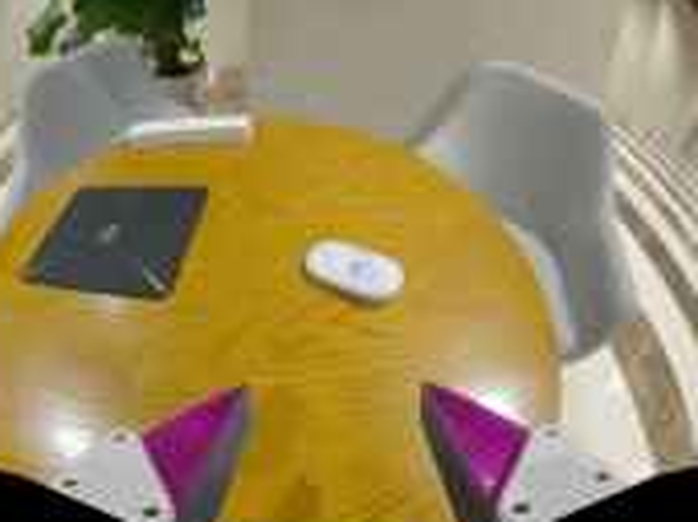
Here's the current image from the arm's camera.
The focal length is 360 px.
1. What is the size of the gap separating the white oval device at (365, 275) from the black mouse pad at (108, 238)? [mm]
146
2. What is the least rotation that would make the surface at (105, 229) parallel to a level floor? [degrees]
0
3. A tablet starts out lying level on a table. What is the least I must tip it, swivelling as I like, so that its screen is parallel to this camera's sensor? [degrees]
44
